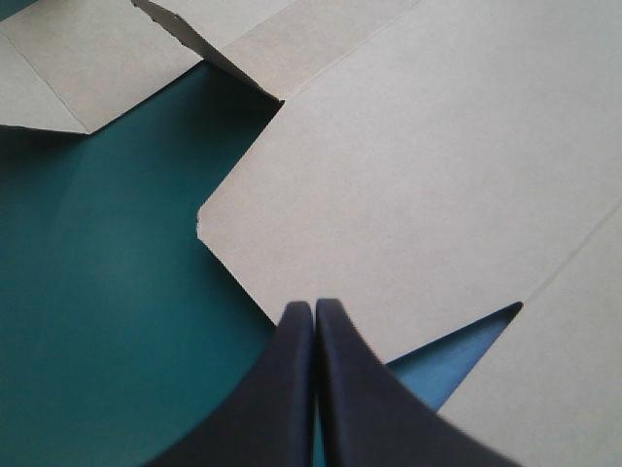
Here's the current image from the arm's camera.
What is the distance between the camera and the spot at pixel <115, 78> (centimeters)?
33.7 centimeters
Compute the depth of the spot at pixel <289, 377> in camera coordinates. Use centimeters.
8.2 centimeters
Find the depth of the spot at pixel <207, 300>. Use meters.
0.252 meters
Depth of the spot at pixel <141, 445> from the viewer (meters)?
0.220 meters
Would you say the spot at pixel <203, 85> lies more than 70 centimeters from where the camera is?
no
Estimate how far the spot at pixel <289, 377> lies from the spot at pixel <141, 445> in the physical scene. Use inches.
6.9 inches
